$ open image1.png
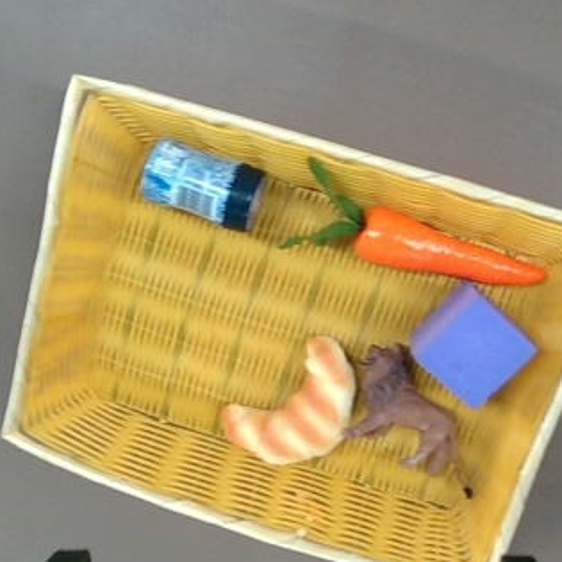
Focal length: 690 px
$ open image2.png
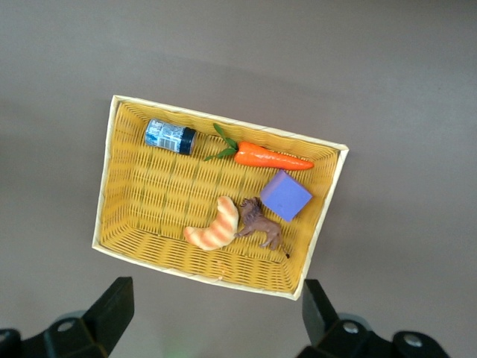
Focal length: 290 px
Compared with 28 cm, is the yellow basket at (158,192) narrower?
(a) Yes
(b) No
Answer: b
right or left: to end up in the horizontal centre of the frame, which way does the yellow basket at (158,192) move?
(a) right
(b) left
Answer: a
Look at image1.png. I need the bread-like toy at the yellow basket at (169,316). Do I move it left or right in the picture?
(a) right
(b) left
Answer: b
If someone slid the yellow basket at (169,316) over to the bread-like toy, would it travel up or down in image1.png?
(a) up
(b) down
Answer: b
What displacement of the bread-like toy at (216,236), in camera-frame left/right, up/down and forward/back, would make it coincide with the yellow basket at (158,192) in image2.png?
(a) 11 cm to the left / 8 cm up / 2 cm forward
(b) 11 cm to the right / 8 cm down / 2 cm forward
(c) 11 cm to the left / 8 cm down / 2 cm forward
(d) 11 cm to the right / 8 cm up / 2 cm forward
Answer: a
